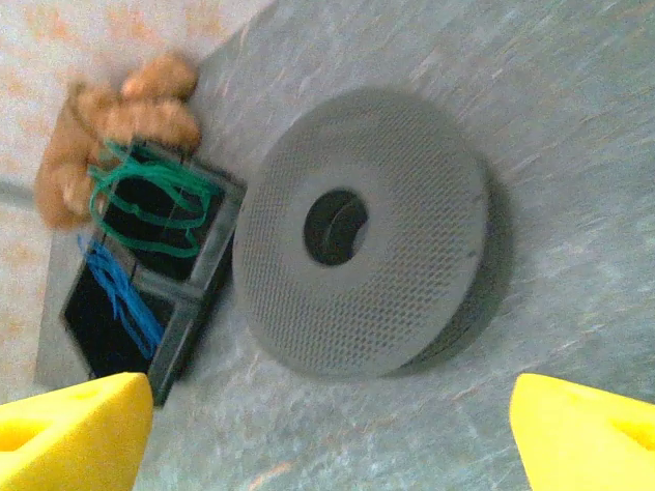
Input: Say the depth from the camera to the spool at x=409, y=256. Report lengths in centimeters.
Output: It's roughly 23 cm from the lens.
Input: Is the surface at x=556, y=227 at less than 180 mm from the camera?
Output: no
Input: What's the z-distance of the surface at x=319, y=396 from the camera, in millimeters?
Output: Close to 330 mm.
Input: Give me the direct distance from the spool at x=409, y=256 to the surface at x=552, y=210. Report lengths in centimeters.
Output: About 10 cm apart.
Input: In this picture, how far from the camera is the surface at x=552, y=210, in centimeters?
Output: Around 25 cm.
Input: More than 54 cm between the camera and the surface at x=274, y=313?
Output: no
